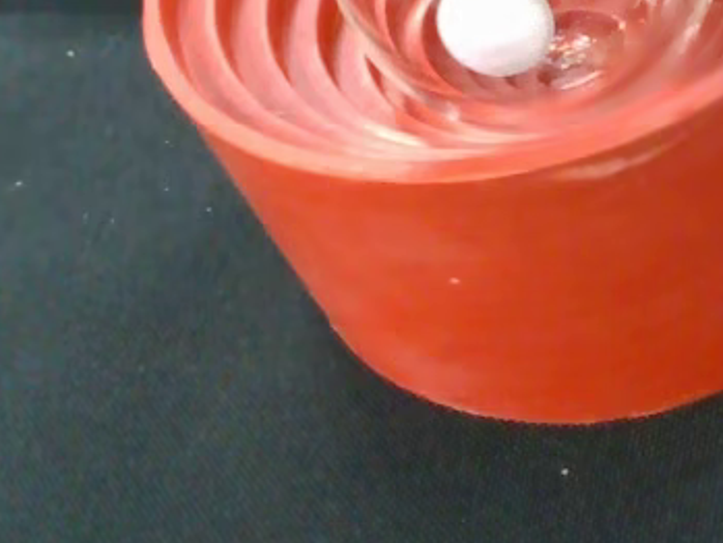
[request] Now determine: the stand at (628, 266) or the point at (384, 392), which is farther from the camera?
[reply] The point at (384, 392)
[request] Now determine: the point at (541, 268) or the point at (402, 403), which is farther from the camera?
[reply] The point at (402, 403)
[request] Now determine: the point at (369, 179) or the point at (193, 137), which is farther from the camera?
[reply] The point at (193, 137)
